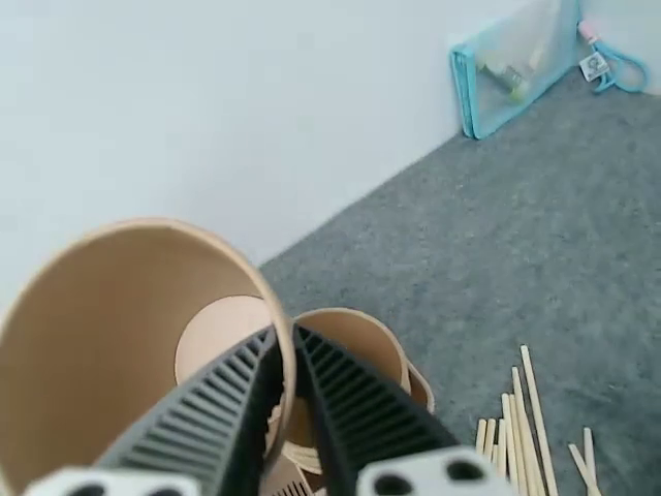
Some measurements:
Of point (x=601, y=303) and point (x=320, y=375), the one nearer the lens is point (x=320, y=375).
From point (x=601, y=303) to point (x=251, y=242) it is 33.8 centimeters.
Measured from the camera, the closer of point (x=316, y=132) and point (x=629, y=423) is point (x=629, y=423).
Point (x=17, y=72) appears at a camera distance of 33.8 centimeters.
Taking depth into account, point (x=510, y=49) and point (x=629, y=423) are 43.0 centimeters apart.
